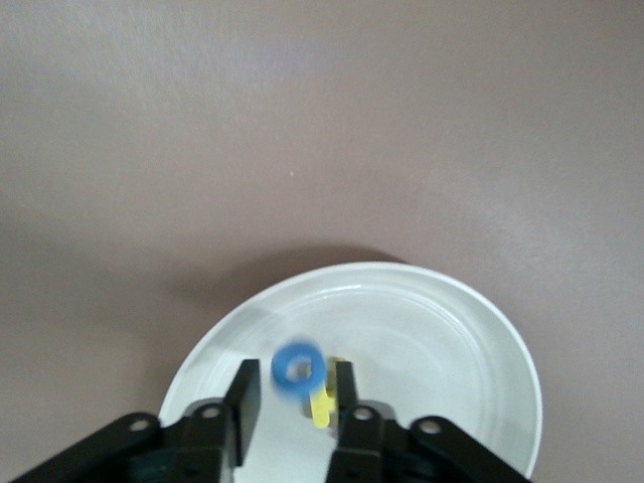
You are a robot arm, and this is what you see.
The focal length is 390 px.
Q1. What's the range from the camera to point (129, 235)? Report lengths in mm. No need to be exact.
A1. 186 mm.

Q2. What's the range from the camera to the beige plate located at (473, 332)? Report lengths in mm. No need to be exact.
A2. 204 mm.

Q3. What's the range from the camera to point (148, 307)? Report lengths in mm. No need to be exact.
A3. 193 mm.

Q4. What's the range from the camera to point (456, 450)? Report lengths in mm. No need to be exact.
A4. 100 mm.

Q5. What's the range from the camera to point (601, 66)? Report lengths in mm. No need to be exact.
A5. 203 mm.

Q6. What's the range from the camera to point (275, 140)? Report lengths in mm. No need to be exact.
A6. 187 mm.

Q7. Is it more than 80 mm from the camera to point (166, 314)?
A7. Yes.

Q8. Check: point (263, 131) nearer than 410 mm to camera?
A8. Yes.

